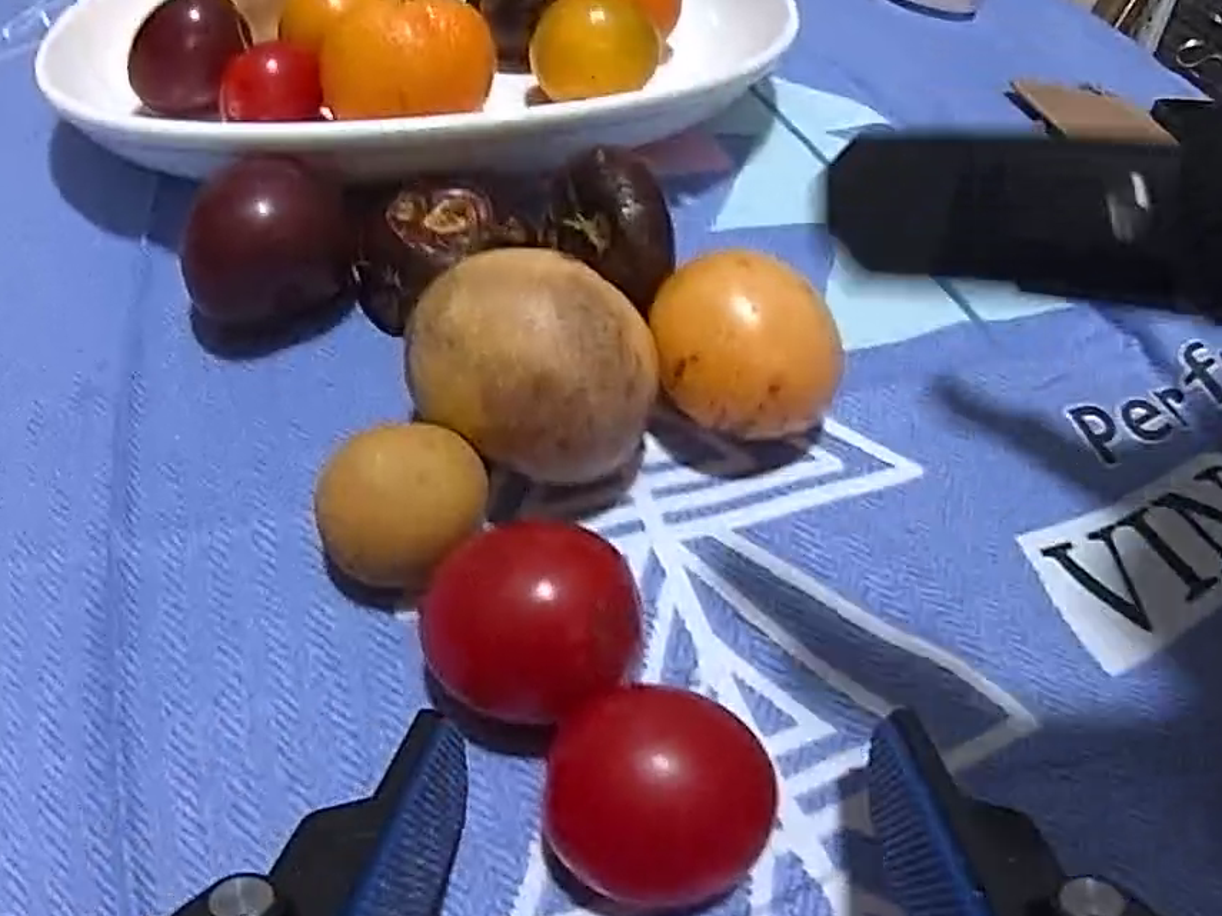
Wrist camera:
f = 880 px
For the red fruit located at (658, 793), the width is 30 millimetres.
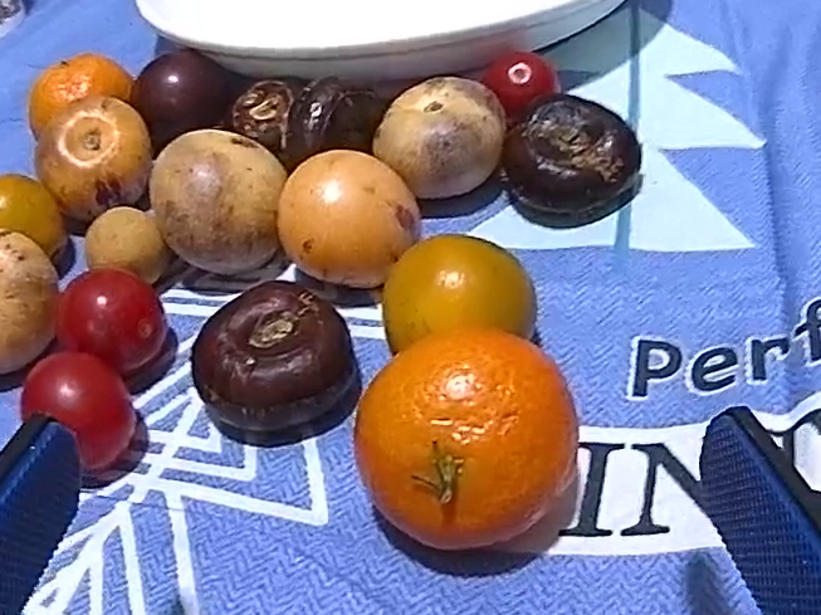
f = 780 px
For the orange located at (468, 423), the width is 44 millimetres.
